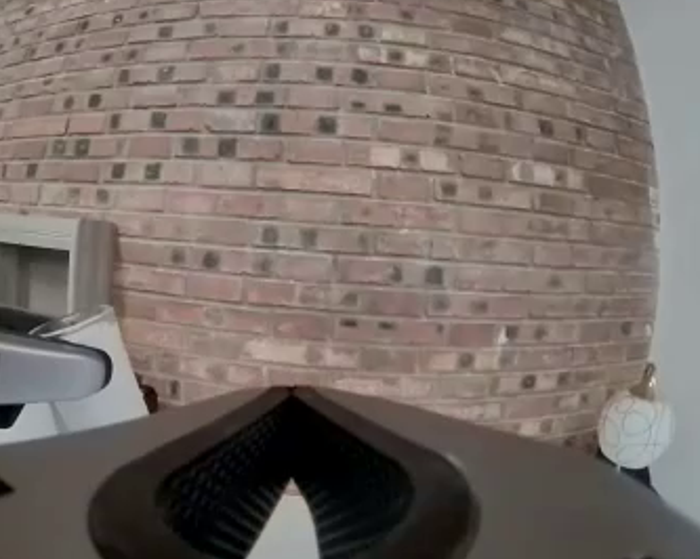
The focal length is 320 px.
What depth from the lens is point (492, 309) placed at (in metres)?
0.674

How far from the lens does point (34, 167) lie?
1.684ft

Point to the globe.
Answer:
(637, 429)

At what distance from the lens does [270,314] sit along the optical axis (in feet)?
2.026

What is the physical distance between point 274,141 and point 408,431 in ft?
2.016

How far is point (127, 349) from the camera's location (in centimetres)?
58.7

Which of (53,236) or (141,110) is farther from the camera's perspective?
(141,110)

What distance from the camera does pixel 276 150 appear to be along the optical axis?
0.588 metres

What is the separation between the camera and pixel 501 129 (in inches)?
25.29

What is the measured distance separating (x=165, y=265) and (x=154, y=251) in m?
0.039

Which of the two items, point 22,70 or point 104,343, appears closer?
point 104,343

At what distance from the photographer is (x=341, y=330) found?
637mm

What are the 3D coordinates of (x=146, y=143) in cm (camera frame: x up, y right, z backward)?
(28.5, -42.9, -55.0)

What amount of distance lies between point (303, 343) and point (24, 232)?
23.63 inches

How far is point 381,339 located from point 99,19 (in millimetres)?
1045

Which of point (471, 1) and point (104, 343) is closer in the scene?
point (104, 343)

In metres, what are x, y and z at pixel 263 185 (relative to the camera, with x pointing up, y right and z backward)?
(0.184, -0.167, -0.592)

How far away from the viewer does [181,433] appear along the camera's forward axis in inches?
2.82
